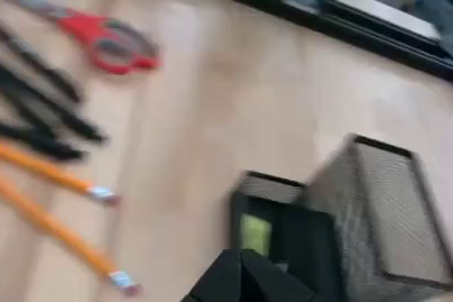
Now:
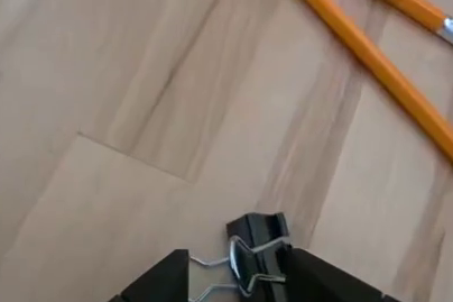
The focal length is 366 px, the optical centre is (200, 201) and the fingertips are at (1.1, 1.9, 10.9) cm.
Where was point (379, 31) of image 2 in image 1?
[51, 203]
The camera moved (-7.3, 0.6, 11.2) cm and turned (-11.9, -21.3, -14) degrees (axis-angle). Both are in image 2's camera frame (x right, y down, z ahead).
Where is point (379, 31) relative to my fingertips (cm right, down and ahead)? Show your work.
Same point in image 1: (51, 203)
Lens distortion: small
Corrected for the turn = (51, 203) rotated by (11.9, 21.3, 14) degrees = (205, 110)
Disparity in x = 205 − 379 = -174 px
Pixels from centre = 205 − 200 = 5 px
Depth = (focal length × move right − pixels from centre × move ahead) ÷ disparity = (366 × (-7.3) − 5 × 11.2) ÷ (-174) = (-2671.8 − 56) ÷ (-174) = -2727.8 ÷ (-174) = 15.7 cm
Right of the camera = (x − centre x) × depth ÷ focal length = (379 − 200) × 15.7 ÷ 366 = 7.7 cm
Down from the camera = (y − centre y) × depth ÷ focal length = (31 − 201) × 15.7 ÷ 366 = -7.3 cm
From the fingertips = (right, down, depth) − fingertips = (7.7, -7.3, 15.7) − (1.1, 1.9, 10.9) = (6.6, -9.2, 4.8) cm
Is that point where the fingertips would close? no
